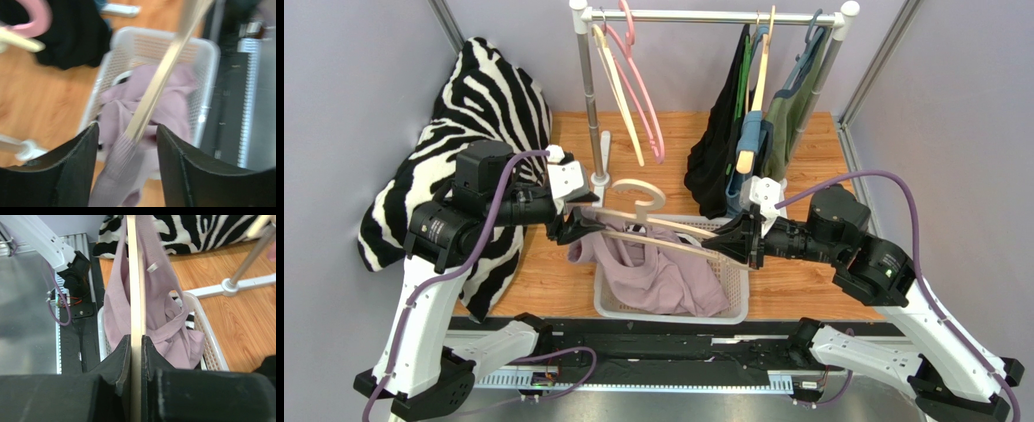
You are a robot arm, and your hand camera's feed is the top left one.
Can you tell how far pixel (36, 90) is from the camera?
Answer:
0.591m
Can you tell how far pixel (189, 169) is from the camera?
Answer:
0.071m
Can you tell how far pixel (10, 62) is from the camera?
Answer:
0.633m
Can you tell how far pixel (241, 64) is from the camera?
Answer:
0.552m
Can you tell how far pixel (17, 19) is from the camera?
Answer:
0.499m
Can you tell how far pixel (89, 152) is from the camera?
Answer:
0.107m
